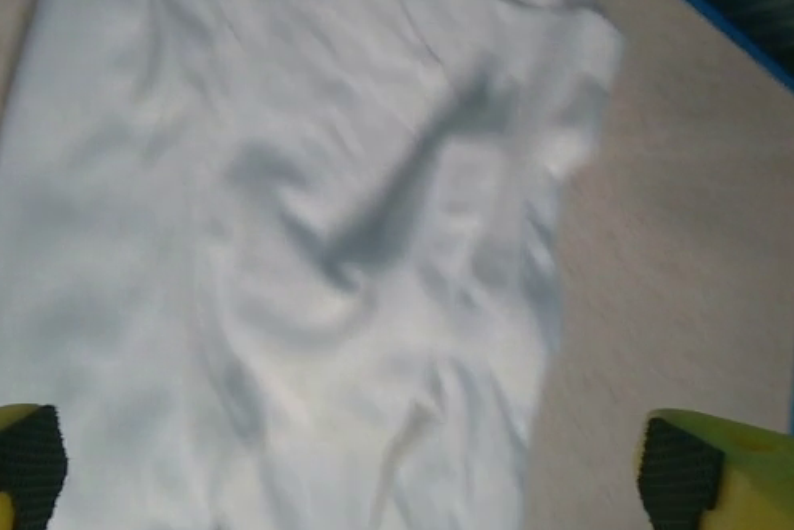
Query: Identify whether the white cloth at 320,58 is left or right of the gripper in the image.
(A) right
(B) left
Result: (B)
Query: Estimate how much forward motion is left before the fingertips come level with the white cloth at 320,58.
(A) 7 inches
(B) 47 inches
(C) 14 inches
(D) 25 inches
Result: (A)
